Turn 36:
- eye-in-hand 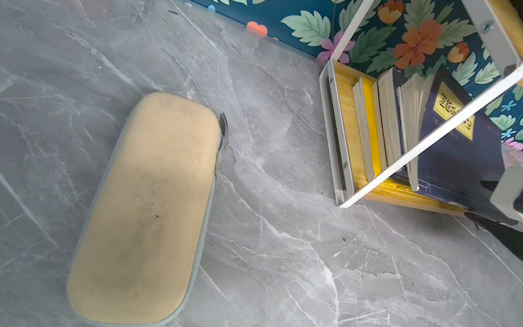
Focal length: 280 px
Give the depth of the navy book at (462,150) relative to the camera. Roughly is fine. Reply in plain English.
Somewhere near 32 cm.
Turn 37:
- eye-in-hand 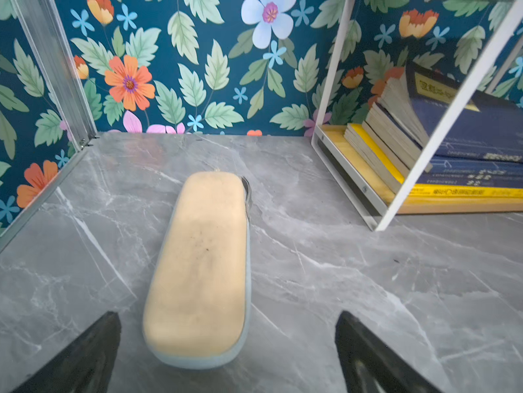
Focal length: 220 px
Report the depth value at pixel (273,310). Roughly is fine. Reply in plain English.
19 cm, roughly.
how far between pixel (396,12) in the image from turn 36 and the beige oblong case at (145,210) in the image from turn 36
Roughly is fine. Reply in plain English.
Looks like 44 cm.
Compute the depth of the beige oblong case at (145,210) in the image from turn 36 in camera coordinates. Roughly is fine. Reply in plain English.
Roughly 20 cm.
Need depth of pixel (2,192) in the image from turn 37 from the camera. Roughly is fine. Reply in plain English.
Approximately 25 cm.
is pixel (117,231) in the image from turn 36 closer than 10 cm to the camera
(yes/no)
no
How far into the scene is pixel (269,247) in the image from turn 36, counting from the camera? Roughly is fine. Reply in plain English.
27 cm or so.
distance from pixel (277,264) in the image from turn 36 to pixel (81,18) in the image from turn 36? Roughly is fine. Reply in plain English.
31 cm
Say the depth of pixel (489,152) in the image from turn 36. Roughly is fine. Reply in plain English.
Depth: 34 cm.
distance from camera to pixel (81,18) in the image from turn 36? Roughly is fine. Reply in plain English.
It's 33 cm away.
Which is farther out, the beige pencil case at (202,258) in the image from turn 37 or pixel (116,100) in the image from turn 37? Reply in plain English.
Looks like pixel (116,100) in the image from turn 37.
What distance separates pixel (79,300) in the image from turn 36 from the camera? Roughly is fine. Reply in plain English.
The depth is 17 cm.
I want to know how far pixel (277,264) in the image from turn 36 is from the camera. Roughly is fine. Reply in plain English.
The depth is 26 cm.
